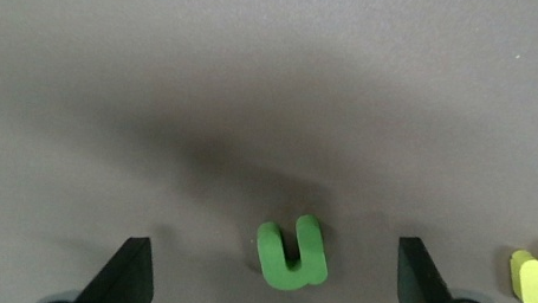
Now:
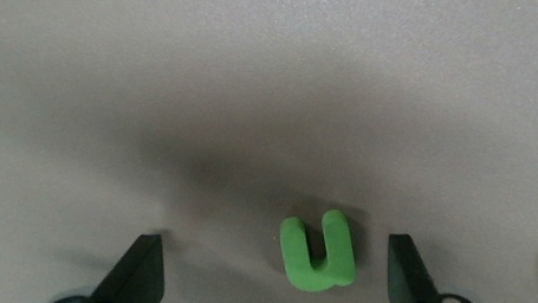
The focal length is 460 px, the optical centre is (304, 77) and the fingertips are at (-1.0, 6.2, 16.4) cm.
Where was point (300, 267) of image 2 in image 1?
[275, 267]
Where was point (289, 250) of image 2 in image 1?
[265, 252]
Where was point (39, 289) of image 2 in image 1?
[36, 279]
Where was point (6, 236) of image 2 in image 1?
[5, 226]
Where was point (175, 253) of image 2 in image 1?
[167, 245]
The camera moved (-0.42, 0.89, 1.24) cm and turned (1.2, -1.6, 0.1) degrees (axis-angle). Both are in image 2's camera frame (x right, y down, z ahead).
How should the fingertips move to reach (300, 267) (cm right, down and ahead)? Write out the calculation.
In image 1: (275, 267)
Lens distortion: small
With the camera's turn undone = (275, 267) rotated by (-1.2, 1.6, -0.1) degrees = (288, 278)
Shift in x = 288 - 300 = -12 px
Pixels from centre = 288 - 304 = -16 px
Depth = (focal length × move right - pixels from centre × move ahead) / shift = (460 × (-0.42) - (-16) × 1.24) / (-12) = (-193.2 - (-19.84)) / (-12) = -173.36 / (-12) = 14.4 cm
Right of the camera = (x - centre x) × depth / focal length = (300 - 304) × 14.4 / 460 = -0.1 cm
Down from the camera = (y - centre y) × depth / focal length = (267 - 77) × 14.4 / 460 = 5.9 cm
Offset = (right, down, depth) - fingertips = (-0.1, 5.9, 14.4) - (-1.0, 6.2, 16.4) = (0.9, -0.3, -2.0) cm
Would closing now pinch that exact spot? yes
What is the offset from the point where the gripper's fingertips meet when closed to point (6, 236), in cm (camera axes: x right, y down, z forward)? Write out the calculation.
In image 1: (5, 226)
Lens distortion: too large to triangulate
Depth ≈ 15.2 cm
Right of the camera ≈ -10.0 cm
Down from the camera ≈ 5.3 cm
Offset = (right, down, depth) - fingertips = (-10.0, 5.3, 15.2) - (-1.0, 6.2, 16.4) = (-9.0, -0.9, -1.2) cm
Would closing now pinch that exact spot? no
